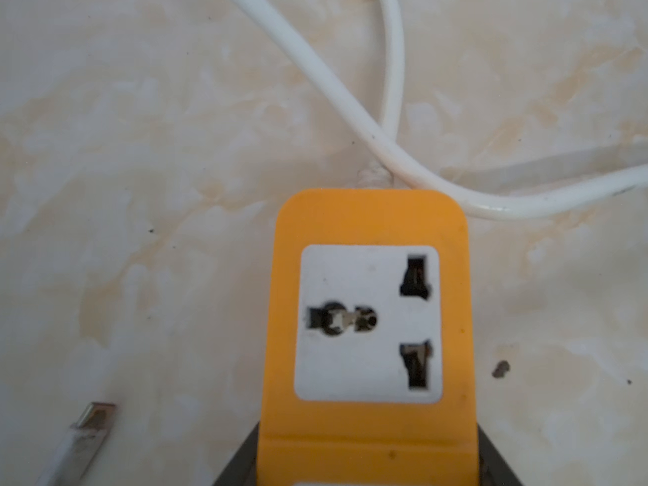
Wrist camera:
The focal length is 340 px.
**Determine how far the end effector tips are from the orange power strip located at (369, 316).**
That's about 1.7 in.

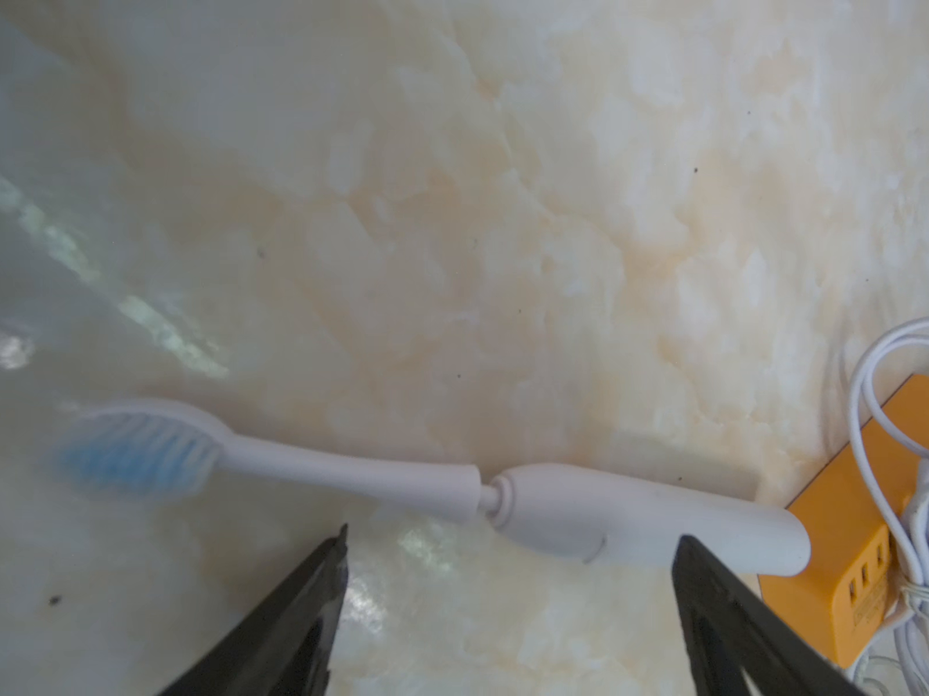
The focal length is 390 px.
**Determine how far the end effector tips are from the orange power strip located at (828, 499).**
That's about 6.9 in.

